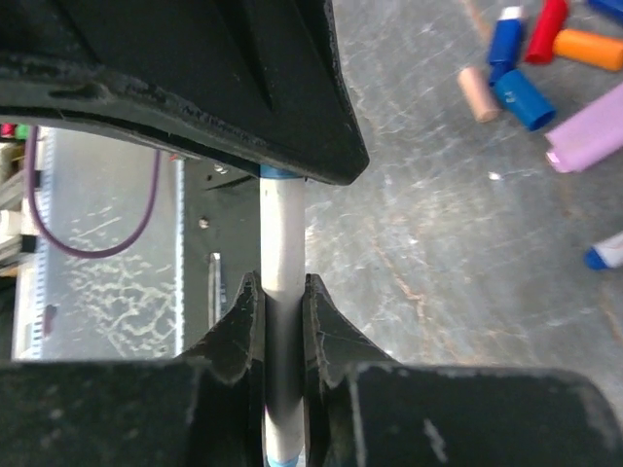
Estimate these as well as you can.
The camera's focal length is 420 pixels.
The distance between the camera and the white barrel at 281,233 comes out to 0.113m.
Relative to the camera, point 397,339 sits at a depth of 0.258m.
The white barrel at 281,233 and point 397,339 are 0.170m apart.
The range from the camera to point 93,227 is 0.522m.
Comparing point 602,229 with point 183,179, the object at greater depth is point 183,179.
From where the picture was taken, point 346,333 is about 0.092m away.
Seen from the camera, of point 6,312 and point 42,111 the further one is point 6,312.
